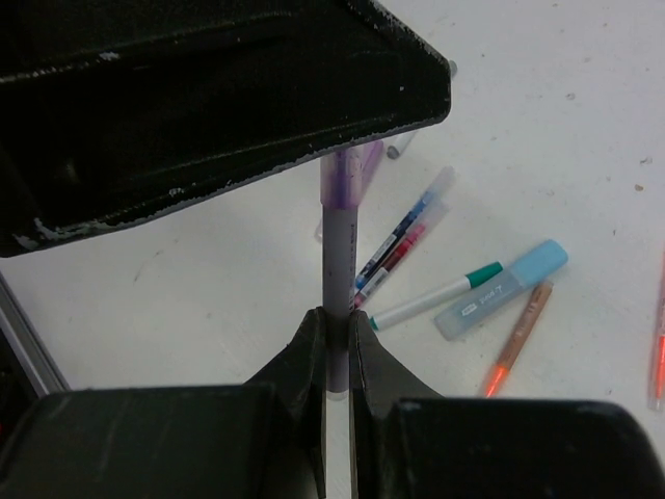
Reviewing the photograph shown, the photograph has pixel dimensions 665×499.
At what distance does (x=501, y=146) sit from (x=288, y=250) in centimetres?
22.5

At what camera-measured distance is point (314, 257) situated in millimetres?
386

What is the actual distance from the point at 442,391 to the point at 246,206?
25.6cm

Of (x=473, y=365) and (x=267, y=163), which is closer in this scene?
(x=267, y=163)

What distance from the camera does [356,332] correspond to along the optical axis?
12.2cm

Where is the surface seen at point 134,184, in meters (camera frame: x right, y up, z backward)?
(-0.036, 0.012, -0.070)

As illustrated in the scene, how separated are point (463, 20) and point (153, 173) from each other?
475 mm

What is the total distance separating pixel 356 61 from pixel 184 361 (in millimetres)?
363

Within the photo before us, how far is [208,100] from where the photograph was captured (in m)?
0.071

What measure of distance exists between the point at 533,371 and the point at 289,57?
0.317 meters

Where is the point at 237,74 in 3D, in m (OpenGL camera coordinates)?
(-0.018, 0.032, -0.072)

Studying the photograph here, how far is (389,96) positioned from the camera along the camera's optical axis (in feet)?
0.264

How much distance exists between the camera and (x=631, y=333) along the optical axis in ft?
1.024

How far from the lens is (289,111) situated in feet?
0.251

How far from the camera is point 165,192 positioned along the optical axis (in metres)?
0.070

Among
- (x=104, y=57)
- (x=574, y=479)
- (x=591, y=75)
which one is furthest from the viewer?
(x=591, y=75)

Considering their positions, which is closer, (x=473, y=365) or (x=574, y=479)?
(x=574, y=479)

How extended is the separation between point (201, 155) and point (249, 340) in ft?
1.045

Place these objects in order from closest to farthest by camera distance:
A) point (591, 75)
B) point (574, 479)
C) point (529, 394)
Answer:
point (574, 479) < point (529, 394) < point (591, 75)

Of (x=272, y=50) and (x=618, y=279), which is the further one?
(x=618, y=279)

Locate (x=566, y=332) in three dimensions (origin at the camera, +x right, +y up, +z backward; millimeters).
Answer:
(179, -60, -321)

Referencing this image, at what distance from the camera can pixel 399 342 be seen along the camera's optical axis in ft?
1.130

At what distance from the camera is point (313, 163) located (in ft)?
1.376
